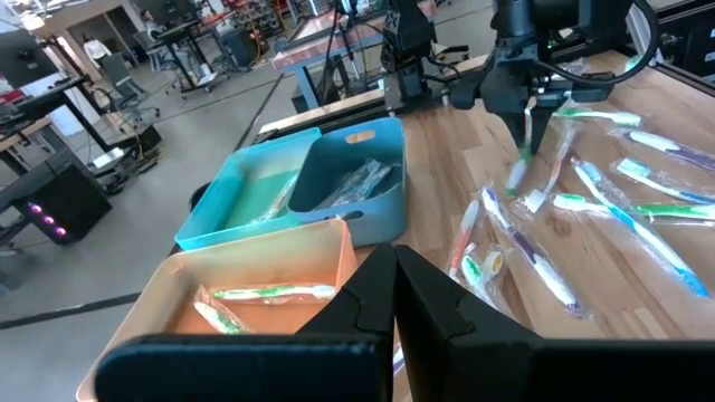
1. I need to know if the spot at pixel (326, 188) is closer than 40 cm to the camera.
nope
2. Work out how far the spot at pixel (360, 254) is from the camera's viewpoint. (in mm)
447 mm
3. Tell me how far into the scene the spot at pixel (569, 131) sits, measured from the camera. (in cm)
50 cm
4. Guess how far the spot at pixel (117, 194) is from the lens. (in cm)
356 cm
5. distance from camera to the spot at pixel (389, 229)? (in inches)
17 in
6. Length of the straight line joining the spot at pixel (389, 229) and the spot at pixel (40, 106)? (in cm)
452 cm
